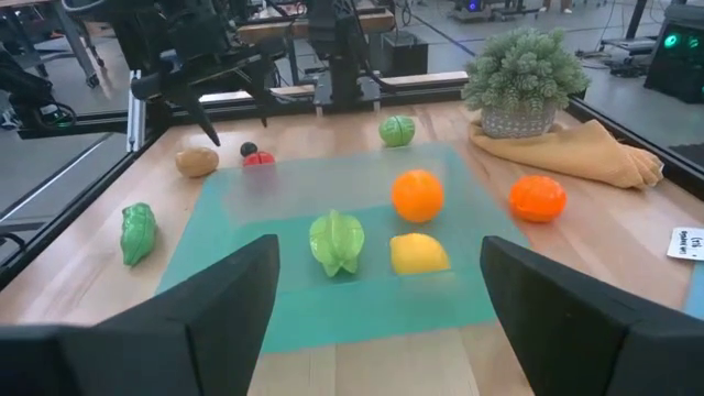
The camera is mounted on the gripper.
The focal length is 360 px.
[request] Reading the photo row by row from the top, which of the yellow lemon or the orange seen at x=416, y=188 would you reach first? Return JSON.
[reply] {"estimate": "the orange"}
[request] When handing tools across in bottom-to-top image order, which of the orange seen at x=416, y=188 or the yellow lemon passes over first? Return JSON.
[reply] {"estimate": "the yellow lemon"}
